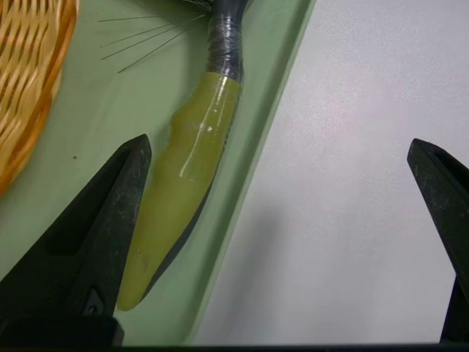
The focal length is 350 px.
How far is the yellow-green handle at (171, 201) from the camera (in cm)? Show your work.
Physical size: about 11.2 cm
Opposite edges: (131, 308), (220, 74)
Apparent size = sqrt((220 - 131)^2 + (308 - 74)^2) = 250 px
Depth = focal length * physical size / apparent size = 350 * 11.2 / 250 = 15.7 cm
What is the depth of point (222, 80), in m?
0.158
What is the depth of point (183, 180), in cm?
15.4
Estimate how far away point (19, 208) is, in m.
0.166
